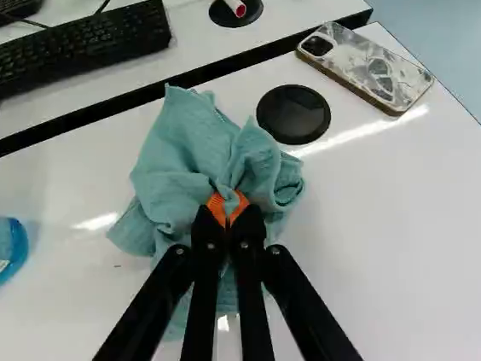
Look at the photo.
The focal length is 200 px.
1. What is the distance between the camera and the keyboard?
Close to 30 centimeters.
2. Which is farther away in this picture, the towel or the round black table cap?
The round black table cap, I'd say.
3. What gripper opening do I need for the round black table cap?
My estimate is 9 centimeters.
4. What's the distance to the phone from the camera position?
Somewhere near 26 centimeters.
